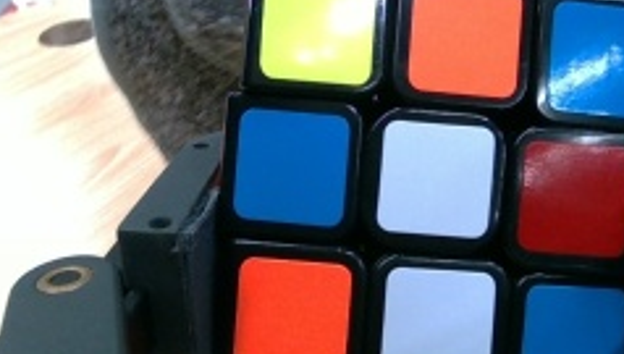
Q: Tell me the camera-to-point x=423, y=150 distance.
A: 3.2 inches.
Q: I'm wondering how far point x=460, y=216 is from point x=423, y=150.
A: 0.4 inches.
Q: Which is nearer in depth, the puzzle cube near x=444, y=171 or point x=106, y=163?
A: The puzzle cube near x=444, y=171.
